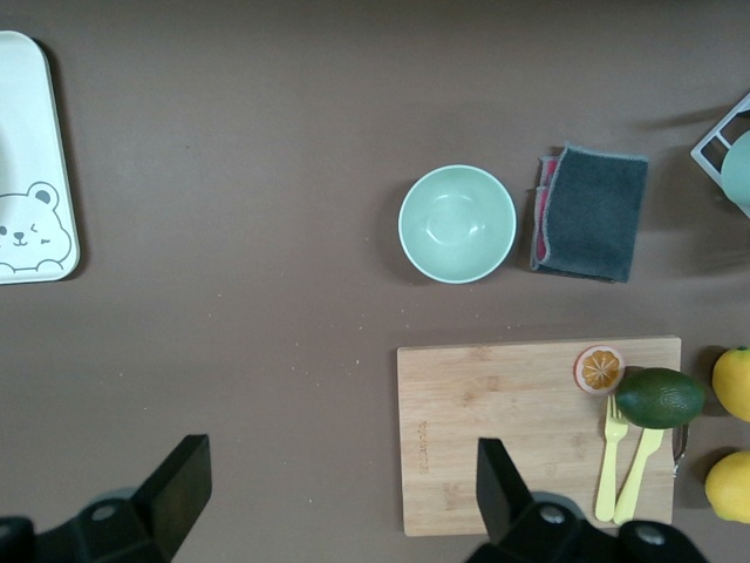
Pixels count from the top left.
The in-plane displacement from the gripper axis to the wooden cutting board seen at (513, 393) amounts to 17.2 cm to the right and 11.0 cm down.
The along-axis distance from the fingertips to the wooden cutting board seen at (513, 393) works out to 35.1 cm.
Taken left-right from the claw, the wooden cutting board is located 17.2 cm to the right.
